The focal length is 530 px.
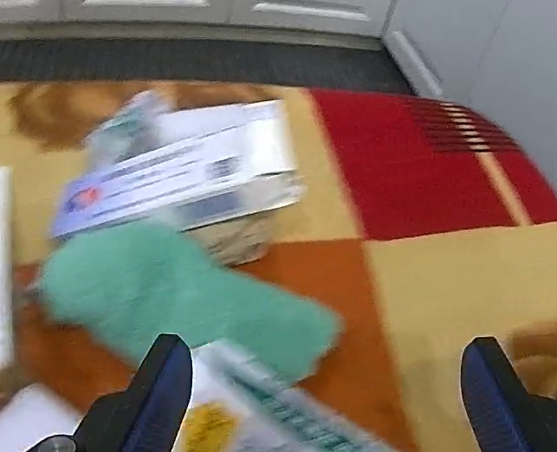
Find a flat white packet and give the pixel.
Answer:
(47, 431)

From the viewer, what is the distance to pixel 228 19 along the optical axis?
1.378 m

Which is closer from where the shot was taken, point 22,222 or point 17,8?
point 22,222

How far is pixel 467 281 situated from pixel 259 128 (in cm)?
15.5

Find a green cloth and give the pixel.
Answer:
(177, 294)

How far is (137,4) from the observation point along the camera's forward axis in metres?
1.284

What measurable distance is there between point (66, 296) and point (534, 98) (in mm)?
958

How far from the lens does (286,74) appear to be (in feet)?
4.513

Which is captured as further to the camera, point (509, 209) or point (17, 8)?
point (17, 8)

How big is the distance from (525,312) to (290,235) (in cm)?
15.0

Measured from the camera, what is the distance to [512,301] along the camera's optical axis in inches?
11.83

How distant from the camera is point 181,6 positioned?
131.8 centimetres

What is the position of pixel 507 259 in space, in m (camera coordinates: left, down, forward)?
(-0.148, 0.022, 0.325)

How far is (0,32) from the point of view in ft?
4.073

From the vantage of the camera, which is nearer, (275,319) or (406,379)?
(275,319)

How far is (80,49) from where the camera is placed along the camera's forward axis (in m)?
1.286

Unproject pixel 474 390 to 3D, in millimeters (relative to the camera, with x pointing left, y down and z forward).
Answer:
(-41, 36, 105)

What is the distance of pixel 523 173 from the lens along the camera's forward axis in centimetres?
39.5

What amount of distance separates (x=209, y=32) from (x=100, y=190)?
4.119ft

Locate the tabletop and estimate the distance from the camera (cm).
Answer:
[462, 276], 30.7 cm
